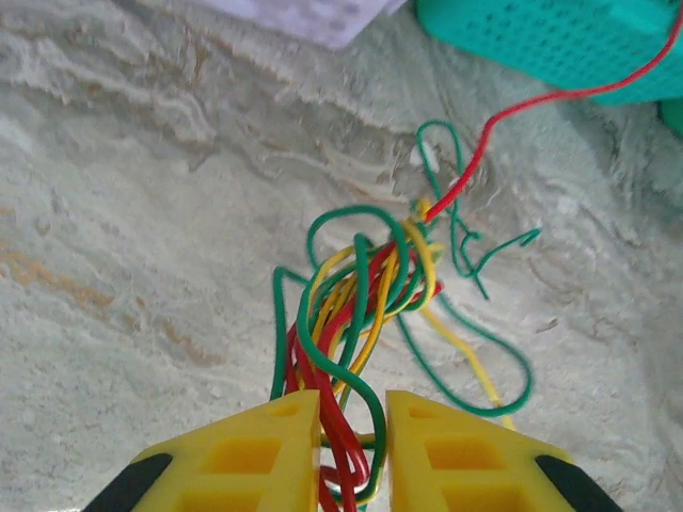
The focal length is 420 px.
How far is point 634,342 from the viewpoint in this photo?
0.333 metres

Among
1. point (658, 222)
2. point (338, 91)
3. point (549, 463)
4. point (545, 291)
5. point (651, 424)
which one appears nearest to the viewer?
point (549, 463)

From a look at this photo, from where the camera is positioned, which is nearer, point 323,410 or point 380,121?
point 323,410

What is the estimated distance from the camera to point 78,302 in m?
0.168

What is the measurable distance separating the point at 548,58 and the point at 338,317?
239 mm

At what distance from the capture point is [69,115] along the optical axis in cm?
17.2

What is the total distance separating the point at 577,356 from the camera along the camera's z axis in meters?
0.301

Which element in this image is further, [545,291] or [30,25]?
[545,291]

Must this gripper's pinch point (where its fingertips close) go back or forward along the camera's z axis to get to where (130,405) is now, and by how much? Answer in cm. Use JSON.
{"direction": "forward", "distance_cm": 8.0}

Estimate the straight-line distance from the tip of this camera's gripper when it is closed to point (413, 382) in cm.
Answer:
15.3

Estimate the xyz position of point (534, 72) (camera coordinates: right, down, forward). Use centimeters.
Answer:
(12.8, -12.6, 28.4)

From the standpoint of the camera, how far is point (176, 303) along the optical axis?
0.605 feet

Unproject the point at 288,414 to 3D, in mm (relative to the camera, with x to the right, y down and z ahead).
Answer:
(-11, 30, 81)

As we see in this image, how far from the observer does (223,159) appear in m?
0.199

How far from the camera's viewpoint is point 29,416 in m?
0.158

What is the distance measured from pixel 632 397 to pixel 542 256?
5.71 inches

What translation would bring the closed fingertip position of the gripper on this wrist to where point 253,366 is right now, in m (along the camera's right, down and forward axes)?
(-0.045, 0.017, 0.105)

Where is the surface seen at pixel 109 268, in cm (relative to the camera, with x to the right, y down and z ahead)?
(-9.9, 0.5, 17.4)

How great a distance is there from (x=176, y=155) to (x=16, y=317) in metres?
0.090

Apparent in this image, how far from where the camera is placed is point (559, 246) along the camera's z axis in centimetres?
30.2

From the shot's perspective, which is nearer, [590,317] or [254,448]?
[254,448]

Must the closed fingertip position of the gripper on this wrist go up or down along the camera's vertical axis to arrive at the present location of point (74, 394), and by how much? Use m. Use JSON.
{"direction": "down", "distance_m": 0.020}

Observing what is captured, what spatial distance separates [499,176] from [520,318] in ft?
0.314

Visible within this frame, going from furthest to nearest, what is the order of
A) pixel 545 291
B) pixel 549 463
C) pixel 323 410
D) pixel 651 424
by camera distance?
pixel 651 424, pixel 545 291, pixel 323 410, pixel 549 463

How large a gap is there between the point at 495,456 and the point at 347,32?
0.672 ft

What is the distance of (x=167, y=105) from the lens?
18.9cm

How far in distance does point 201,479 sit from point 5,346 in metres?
0.146
